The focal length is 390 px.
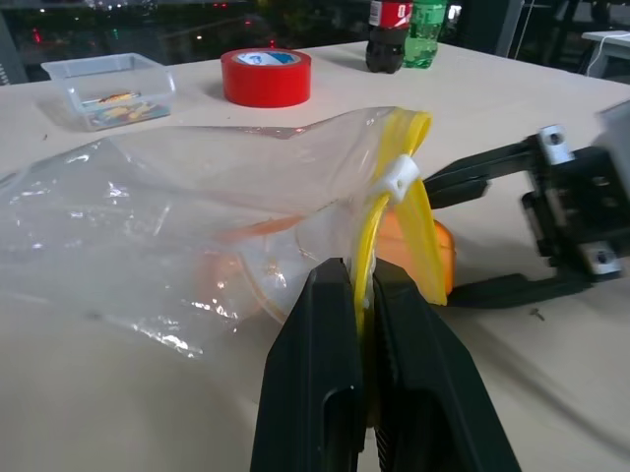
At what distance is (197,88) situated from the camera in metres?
0.49

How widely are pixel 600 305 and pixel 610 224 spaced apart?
0.06 m

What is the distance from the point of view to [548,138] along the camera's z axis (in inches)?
7.09

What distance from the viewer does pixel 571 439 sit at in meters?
0.14

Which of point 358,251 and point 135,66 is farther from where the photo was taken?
point 135,66

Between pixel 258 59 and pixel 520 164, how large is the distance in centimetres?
38.0

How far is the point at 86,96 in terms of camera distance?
16.46 inches

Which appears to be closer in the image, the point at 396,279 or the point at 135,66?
the point at 396,279

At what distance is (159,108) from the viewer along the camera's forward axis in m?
0.40

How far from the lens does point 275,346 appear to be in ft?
0.22

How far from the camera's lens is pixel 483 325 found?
18.4 centimetres

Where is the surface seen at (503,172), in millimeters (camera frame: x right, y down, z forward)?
(93, -34, 192)

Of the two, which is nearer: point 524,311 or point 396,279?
point 396,279

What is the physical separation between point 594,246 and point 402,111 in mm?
111

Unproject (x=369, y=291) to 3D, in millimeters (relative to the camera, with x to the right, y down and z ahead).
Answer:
(11, 10, 78)

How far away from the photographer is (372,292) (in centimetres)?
7.7
